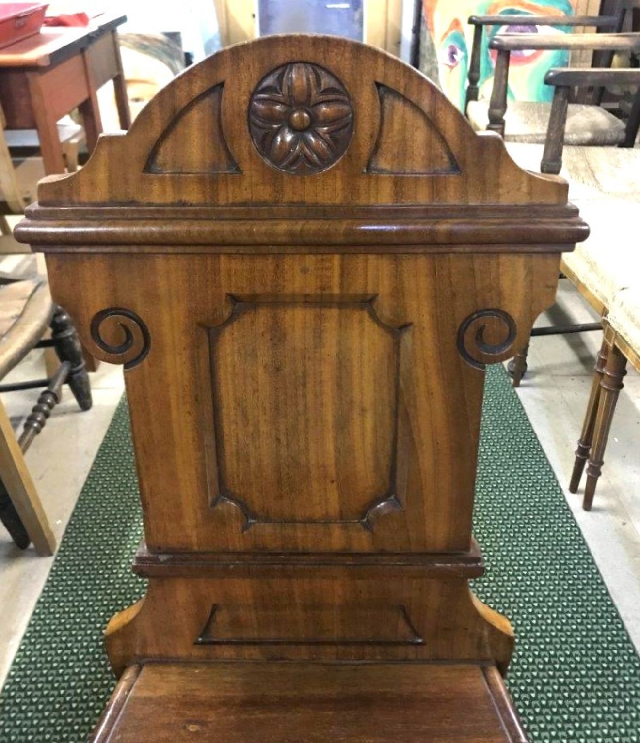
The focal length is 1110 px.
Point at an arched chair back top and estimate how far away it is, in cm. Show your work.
Location: (300, 136)
Edges: (43, 184), (564, 188)
Size in the image = √((564 - 43)² + (188 - 184)²) = 521 px
Actual size ≈ 38.2 cm
Depth = focal length · actual size / size in the image = 1110 · 38.2 / 521 = 81.4 cm
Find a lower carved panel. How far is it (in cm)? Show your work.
Location: (310, 626)
Edges: (204, 626), (412, 626)
Size in the image = 412 - 204 = 208 px
Actual size ≈ 19.6 cm
Depth = focal length · actual size / size in the image = 1110 · 19.6 / 208 = 104.6 cm
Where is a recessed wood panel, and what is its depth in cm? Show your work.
Location: (304, 411)
Edges: (300, 301), (311, 520)
Size in the image = √((311 - 300)² + (520 - 301)²) = 219 px
Actual size ≈ 18.5 cm
Depth = focal length · actual size / size in the image = 1110 · 18.5 / 219 = 93.8 cm
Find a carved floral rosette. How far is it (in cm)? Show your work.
Location: (300, 119)
Edges: (292, 64), (310, 174)
Size in the image = √((310 - 292)² + (174 - 64)²) = 111 px
Actual size ≈ 8.1 cm
Depth = focal length · actual size / size in the image = 1110 · 8.1 / 111 = 81.0 cm
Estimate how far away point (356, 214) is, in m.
0.833
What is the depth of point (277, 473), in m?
0.968
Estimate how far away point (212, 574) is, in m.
1.008
